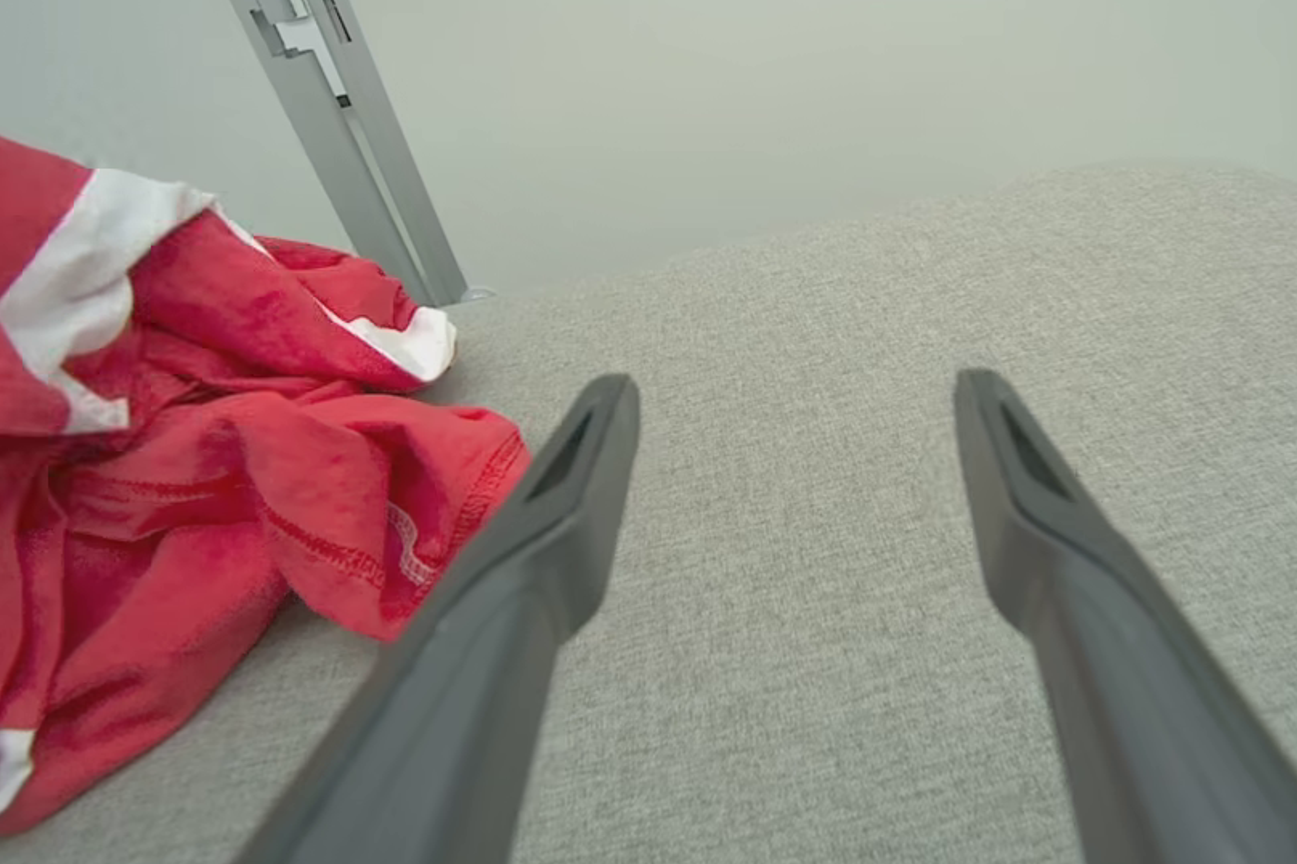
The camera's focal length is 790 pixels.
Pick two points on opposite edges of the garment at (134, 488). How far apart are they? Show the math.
True size: about 16.6 cm
Edge pixels: (134, 175), (134, 755)
Size in the image = 755 - 175 = 580 px
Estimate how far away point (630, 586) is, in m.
0.223
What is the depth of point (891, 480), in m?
0.244
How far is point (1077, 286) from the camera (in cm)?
32.6
